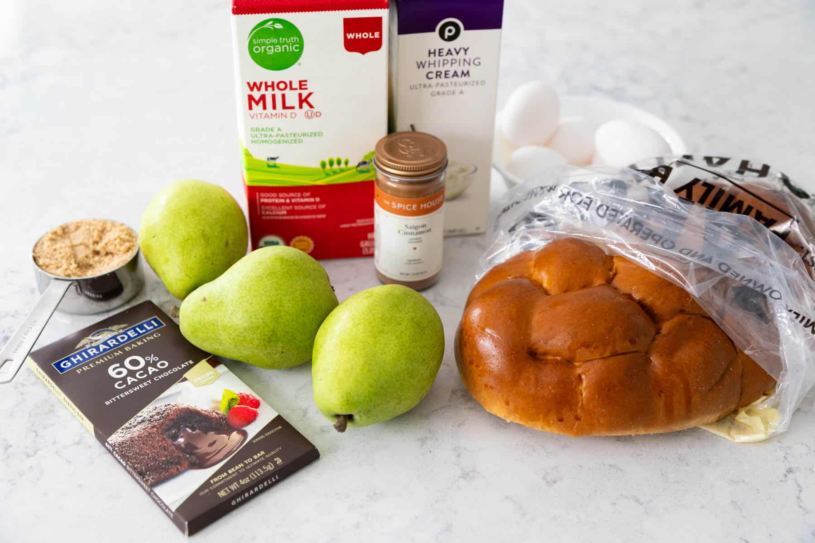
What gripper opening do I need for the cinnamon spice jar (mm)?
Answer: 49 millimeters
What's the real length of the copper jar lid, longest dimension (mm)?
Answer: 51 millimeters
So which is larger, the white bowl or else the cinnamon spice jar?
Answer: The white bowl
Distance from the copper jar lid at x=411, y=154 to the cinnamon spice jar at x=409, y=208 (mm)?
Answer: 38 millimeters
Let's figure out how wide the green pear at x=261, y=309 is. Give it in mm.
Answer: 78 millimeters
